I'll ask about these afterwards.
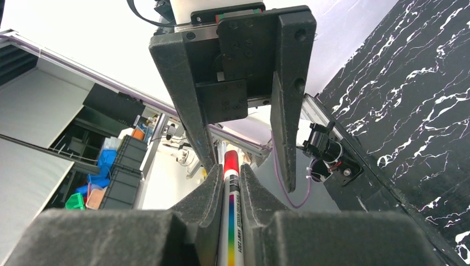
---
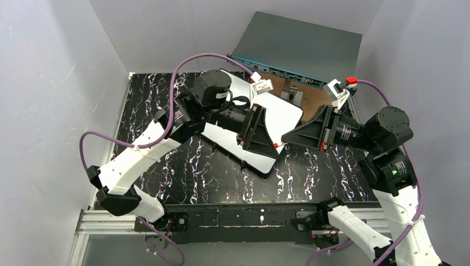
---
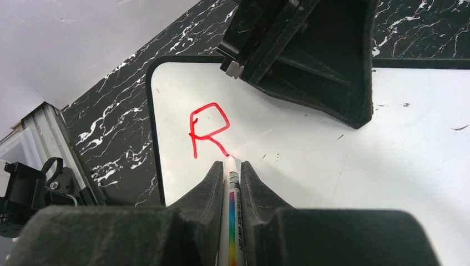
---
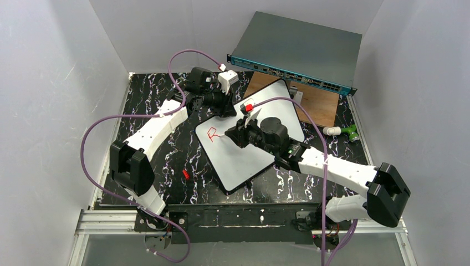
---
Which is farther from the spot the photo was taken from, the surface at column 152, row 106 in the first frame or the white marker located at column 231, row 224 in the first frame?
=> Checking the surface at column 152, row 106 in the first frame against the white marker located at column 231, row 224 in the first frame, the farther from the camera turns out to be the surface at column 152, row 106 in the first frame.
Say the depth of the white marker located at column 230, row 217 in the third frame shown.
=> In camera coordinates, the white marker located at column 230, row 217 in the third frame shown has a depth of 3.9 inches.
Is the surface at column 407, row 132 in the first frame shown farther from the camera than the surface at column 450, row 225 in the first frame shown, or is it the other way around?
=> Seen from the camera, of the surface at column 407, row 132 in the first frame shown and the surface at column 450, row 225 in the first frame shown the further one is the surface at column 407, row 132 in the first frame shown.
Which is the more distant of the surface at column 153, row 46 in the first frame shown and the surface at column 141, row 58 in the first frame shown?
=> Of the surface at column 153, row 46 in the first frame shown and the surface at column 141, row 58 in the first frame shown, the one farther from the camera is the surface at column 141, row 58 in the first frame shown.
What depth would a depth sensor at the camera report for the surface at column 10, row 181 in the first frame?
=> The camera depth at the surface at column 10, row 181 in the first frame is 94.6 inches.
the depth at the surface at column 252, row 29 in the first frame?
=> The camera is separated from the surface at column 252, row 29 in the first frame by 6.0 inches.
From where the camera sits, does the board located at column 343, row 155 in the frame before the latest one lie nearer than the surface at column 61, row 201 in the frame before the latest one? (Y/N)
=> Y
